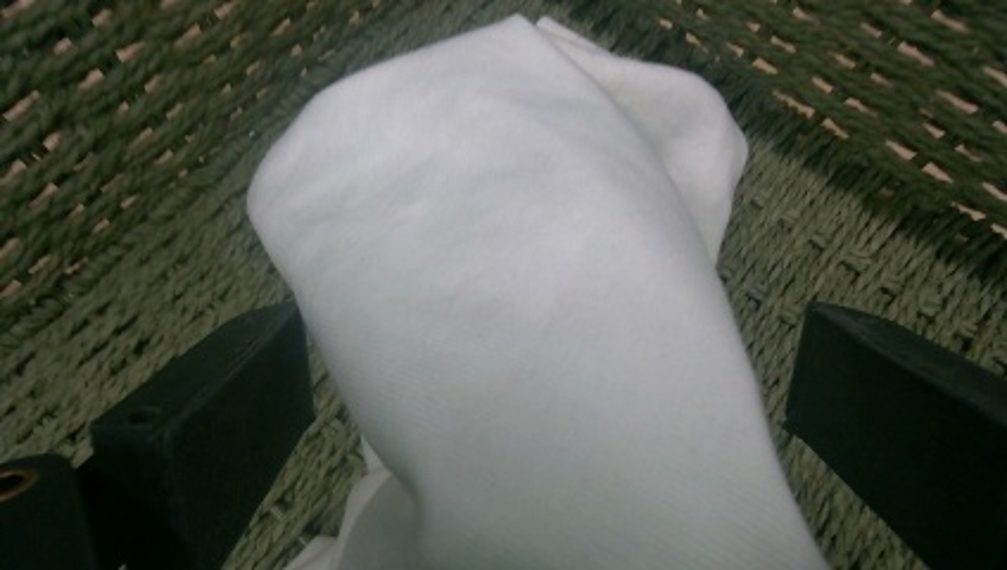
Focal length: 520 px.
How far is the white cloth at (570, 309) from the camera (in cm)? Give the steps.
True size ≈ 5.7 cm
Endpoints: (324, 354), (719, 282)
Apparent size = √((719 - 324)² + (354 - 282)²) = 402 px
Depth = focal length × true size / apparent size = 520 × 5.7 / 402 = 7.4 cm
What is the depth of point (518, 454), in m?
0.054
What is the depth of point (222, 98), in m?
0.145
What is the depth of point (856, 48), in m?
0.136
